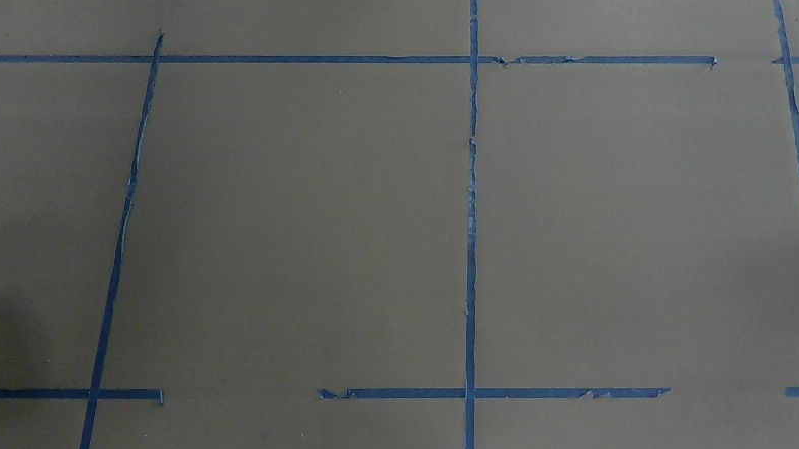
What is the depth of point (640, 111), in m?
0.875
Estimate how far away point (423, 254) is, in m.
0.808
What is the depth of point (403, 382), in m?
0.761
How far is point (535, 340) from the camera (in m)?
0.776
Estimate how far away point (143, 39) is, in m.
0.899
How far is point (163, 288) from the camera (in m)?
0.792
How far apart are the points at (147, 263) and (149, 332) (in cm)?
7.7
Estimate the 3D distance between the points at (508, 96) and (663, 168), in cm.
20.9
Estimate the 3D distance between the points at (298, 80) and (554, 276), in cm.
39.8
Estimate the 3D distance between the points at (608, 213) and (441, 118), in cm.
23.1
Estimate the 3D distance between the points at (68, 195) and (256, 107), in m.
0.235
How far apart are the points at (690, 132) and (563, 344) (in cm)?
29.8
